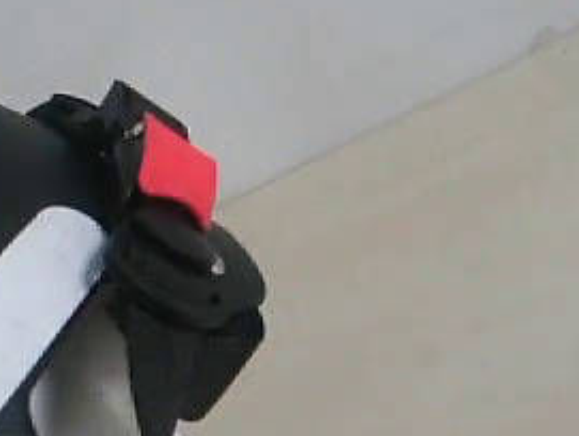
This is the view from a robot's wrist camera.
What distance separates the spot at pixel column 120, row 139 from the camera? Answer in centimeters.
Its depth is about 26.5 centimetres.
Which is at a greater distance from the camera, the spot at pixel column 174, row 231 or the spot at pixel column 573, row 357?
I think the spot at pixel column 573, row 357.
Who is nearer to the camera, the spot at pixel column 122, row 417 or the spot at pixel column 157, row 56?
The spot at pixel column 122, row 417 is closest.
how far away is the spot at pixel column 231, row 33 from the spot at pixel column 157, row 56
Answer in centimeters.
Straight line: 5.5 centimetres.
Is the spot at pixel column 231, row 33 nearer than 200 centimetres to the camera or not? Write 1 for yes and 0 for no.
1
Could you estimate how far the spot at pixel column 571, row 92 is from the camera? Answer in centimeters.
Somewhere near 63.0 centimetres.
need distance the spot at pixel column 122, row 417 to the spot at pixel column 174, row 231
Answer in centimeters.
I get 4.9 centimetres.
